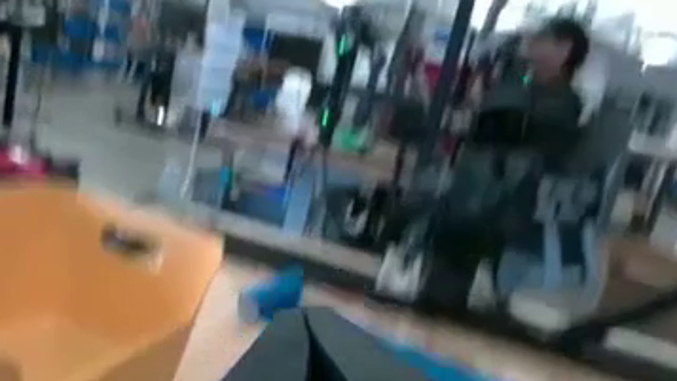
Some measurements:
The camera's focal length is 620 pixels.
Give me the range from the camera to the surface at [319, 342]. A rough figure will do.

88 mm or so.

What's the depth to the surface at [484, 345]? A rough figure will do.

Around 719 mm.

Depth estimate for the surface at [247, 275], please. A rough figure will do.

The camera is 752 mm from the surface at [247, 275].

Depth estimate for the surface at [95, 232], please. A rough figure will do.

Somewhere near 483 mm.

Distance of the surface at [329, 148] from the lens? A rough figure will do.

Roughly 2355 mm from the viewpoint.

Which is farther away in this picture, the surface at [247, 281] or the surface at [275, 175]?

The more distant is the surface at [275, 175].

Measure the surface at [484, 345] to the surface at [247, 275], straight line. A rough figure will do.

288 mm

